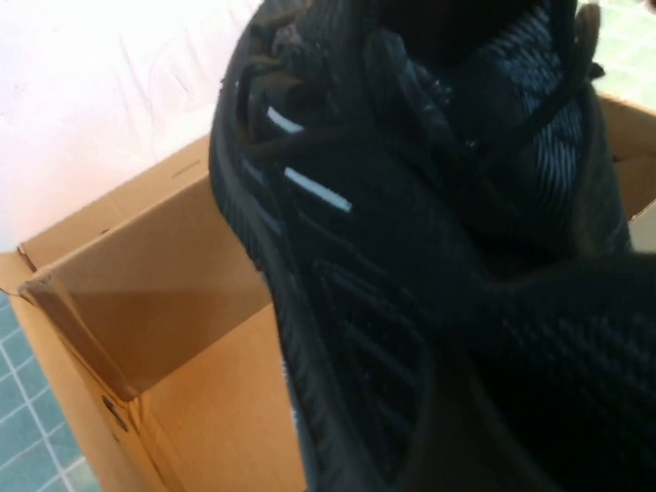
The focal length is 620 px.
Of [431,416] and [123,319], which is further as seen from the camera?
[123,319]

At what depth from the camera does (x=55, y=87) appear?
480 mm

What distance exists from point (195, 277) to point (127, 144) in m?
0.181

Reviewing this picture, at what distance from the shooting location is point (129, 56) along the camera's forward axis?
19.63 inches

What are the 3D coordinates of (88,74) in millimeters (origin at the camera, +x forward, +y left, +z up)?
(489, 184, 141)

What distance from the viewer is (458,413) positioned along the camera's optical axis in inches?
3.19

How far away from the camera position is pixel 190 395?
426mm

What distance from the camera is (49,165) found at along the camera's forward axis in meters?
0.507

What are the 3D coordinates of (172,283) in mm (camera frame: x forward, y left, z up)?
(407, 99, -19)

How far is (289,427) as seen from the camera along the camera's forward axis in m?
0.390

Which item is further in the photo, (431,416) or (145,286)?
(145,286)

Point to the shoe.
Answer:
(431, 265)

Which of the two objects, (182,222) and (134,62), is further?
(134,62)

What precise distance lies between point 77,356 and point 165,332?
0.062 m

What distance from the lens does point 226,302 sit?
0.441 meters

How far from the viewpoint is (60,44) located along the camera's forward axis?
0.467 m

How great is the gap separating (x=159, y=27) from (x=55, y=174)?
0.483 ft

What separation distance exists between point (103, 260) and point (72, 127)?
182 millimetres
